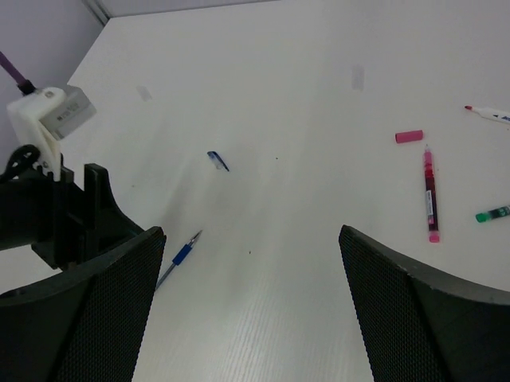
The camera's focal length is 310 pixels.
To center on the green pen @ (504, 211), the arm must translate right.
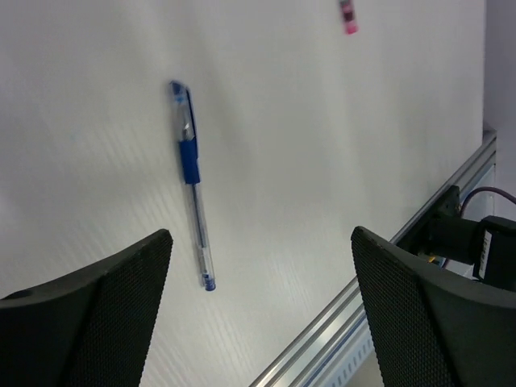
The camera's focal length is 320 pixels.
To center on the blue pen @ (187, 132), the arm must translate left.
